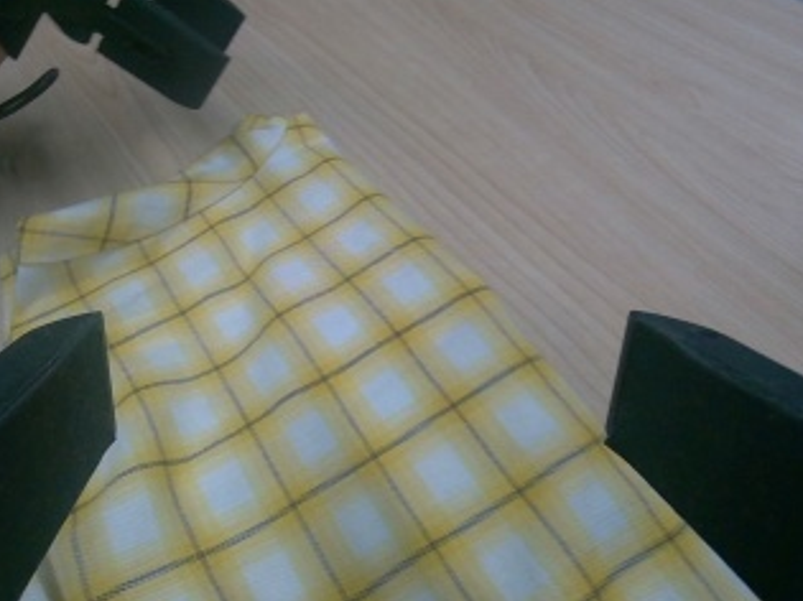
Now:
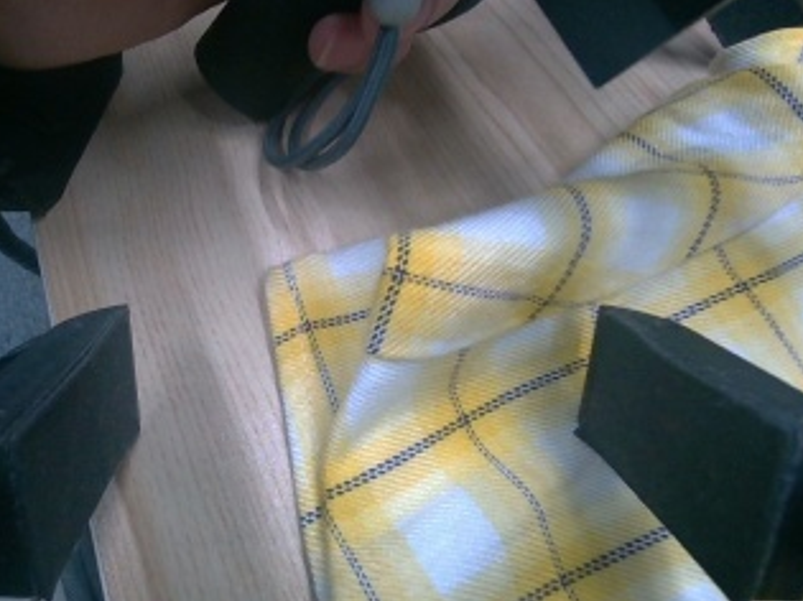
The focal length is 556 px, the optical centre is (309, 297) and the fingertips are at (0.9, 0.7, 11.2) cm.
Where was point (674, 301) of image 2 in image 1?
[181, 237]
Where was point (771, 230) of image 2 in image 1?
[227, 202]
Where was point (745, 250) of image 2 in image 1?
[214, 212]
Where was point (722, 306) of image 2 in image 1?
[201, 237]
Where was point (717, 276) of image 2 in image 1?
[201, 225]
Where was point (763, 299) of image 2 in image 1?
[219, 231]
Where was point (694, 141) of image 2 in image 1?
[203, 169]
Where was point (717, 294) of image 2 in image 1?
[201, 232]
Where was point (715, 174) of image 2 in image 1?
[192, 182]
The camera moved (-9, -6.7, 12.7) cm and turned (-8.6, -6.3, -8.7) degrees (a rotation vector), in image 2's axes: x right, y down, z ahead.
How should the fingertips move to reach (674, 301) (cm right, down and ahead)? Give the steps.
Same point in image 1: (181, 237)
Lens distortion: small
With the camera's turn undone = (181, 237) rotated by (8.6, 6.3, 8.7) degrees = (258, 138)
Shift in x = 258 - 674 = -416 px
Pixels from centre = 258 - 309 = -51 px
Depth = (focal length * move right - pixels from centre * move ahead) / shift = (556 * (-9) - (-51) * 12.7) / (-416) = (-5004 - (-647.7)) / (-416) = -4356.3 / (-416) = 10.5 cm
Right of the camera = (x - centre x) * depth / focal length = (674 - 309) * 10.5 / 556 = 6.9 cm
Down from the camera = (y - centre y) * depth / focal length = (301 - 297) * 10.5 / 556 = 0.1 cm
Offset = (right, down, depth) - fingertips = (6.9, 0.1, 10.5) - (0.9, 0.7, 11.2) = (6.0, -0.6, -0.7) cm
Between the fingers? no
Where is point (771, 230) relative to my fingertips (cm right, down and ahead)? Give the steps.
Same point in image 1: (227, 202)
Lens distortion: small
With the camera's turn undone = (227, 202) rotated by (8.6, 6.3, 8.7) degrees = (309, 107)
Shift in x = 309 - 771 = -462 px
Pixels from centre = 309 - 309 = 0 px
Depth = (focal length * move right - pixels from centre * move ahead) / shift = (556 * (-9) - 0 * 12.7) / (-462) = (-5004 - 0) / (-462) = -5004 / (-462) = 10.8 cm
Right of the camera = (x - centre x) * depth / focal length = (771 - 309) * 10.8 / 556 = 9.0 cm
Down from the camera = (y - centre y) * depth / focal length = (230 - 297) * 10.8 / 556 = -1.3 cm
Offset = (right, down, depth) - fingertips = (9.0, -1.3, 10.8) - (0.9, 0.7, 11.2) = (8.1, -2.0, -0.4) cm
Between the fingers? no
